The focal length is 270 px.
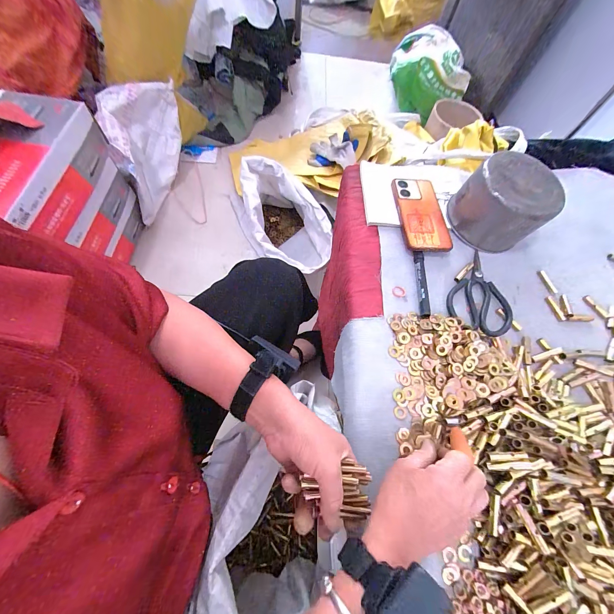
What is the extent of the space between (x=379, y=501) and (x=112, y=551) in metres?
0.222

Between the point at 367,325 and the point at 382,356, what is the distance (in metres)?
0.049

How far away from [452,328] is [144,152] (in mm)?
928

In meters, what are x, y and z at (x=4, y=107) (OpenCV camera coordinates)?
(-0.561, -0.370, 0.498)

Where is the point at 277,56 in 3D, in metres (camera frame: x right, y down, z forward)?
(-0.091, -0.783, 0.840)

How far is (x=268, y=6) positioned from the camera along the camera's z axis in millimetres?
681

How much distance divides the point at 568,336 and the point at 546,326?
0.032m

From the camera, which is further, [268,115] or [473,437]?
[268,115]

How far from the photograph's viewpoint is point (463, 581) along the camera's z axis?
0.289 m

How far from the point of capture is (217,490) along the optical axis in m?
0.370

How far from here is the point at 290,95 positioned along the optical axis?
1029 millimetres

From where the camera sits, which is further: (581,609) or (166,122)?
(166,122)

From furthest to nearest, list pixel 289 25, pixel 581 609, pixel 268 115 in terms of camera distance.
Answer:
pixel 268 115
pixel 289 25
pixel 581 609

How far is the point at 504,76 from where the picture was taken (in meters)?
1.001

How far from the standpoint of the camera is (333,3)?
49.88 inches

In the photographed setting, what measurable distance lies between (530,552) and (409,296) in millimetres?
317

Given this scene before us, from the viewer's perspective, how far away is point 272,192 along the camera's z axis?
30.48 inches

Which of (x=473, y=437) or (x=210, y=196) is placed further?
(x=210, y=196)

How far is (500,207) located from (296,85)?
101.5cm

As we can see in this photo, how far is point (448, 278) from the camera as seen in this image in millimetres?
435

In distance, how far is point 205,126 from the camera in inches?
37.45

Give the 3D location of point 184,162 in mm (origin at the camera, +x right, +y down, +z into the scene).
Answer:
(-436, -513, 955)

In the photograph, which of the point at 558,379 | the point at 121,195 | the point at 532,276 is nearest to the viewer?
the point at 558,379
